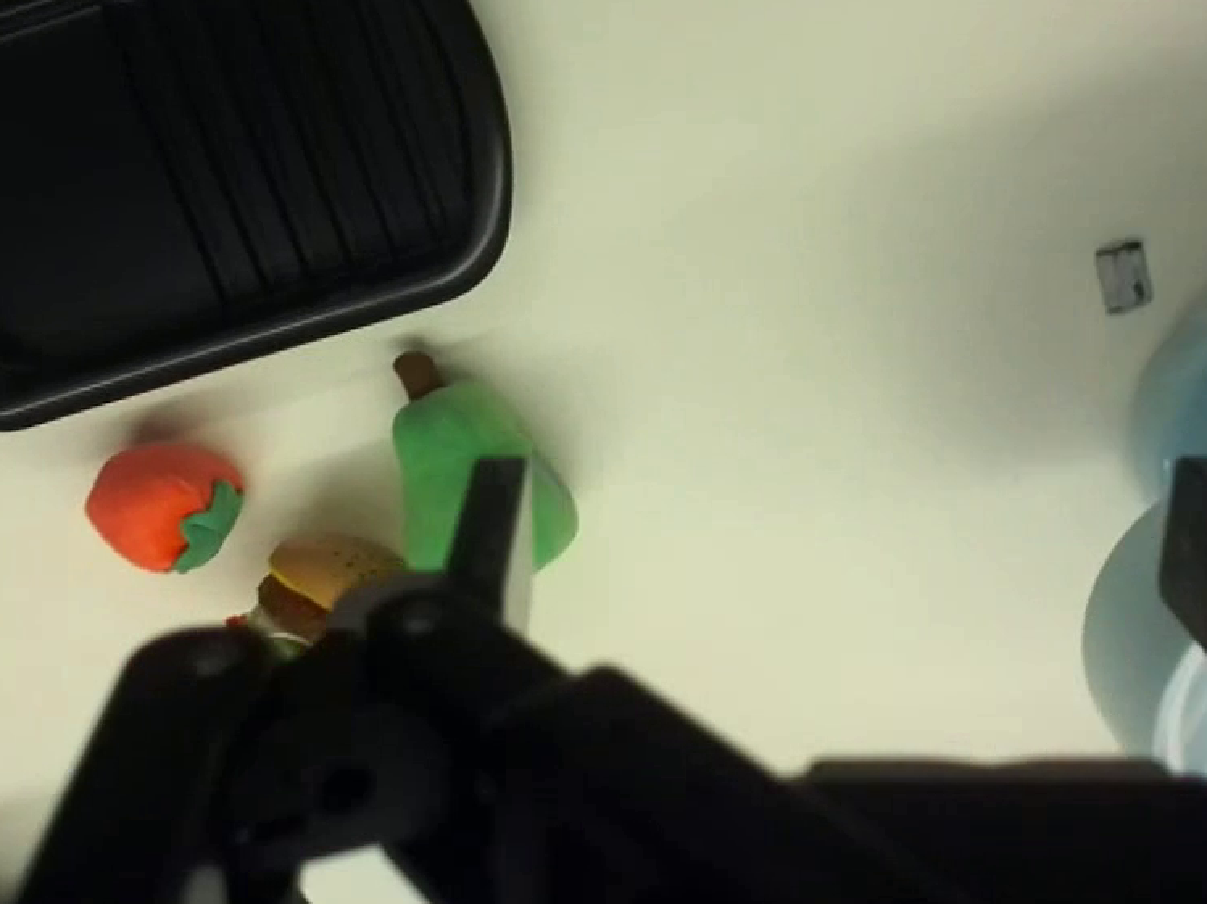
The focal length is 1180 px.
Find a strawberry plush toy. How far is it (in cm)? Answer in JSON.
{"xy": [158, 505], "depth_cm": 43.9}
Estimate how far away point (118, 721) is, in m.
0.100
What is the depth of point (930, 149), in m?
0.442
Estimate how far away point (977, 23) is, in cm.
42.8
